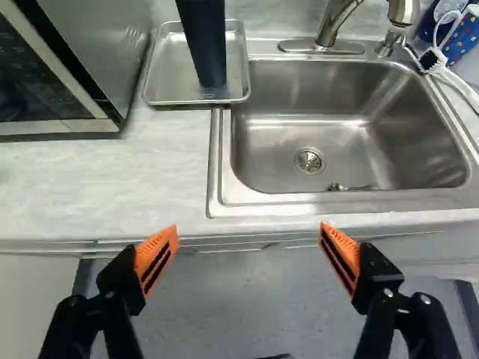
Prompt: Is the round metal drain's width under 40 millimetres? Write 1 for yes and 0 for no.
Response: 0

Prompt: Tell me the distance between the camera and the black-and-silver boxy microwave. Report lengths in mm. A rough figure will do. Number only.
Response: 318

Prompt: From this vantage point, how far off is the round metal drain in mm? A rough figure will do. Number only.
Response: 593

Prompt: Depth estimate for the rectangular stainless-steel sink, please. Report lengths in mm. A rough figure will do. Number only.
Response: 637

